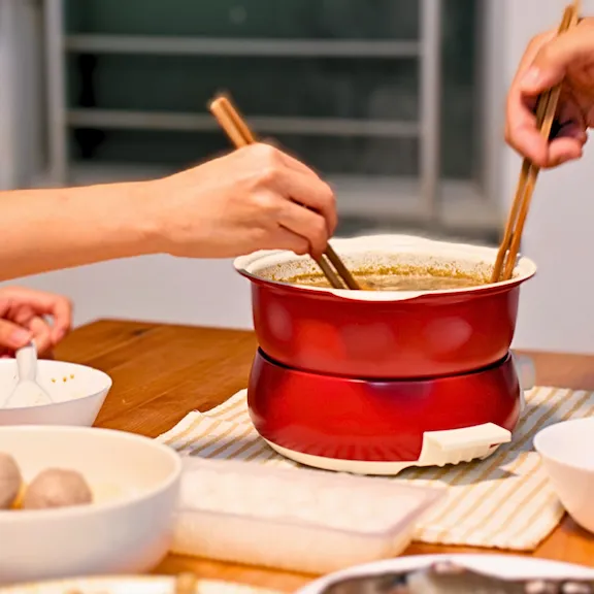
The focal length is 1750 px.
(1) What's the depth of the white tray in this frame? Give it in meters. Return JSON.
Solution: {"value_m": 1.14}
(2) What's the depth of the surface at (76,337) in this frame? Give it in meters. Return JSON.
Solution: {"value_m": 1.77}
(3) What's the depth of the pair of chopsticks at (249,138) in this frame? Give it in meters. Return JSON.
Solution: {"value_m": 1.29}
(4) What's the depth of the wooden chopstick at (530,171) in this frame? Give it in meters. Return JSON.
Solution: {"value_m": 1.41}
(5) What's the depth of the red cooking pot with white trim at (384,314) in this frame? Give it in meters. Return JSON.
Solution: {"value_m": 1.28}
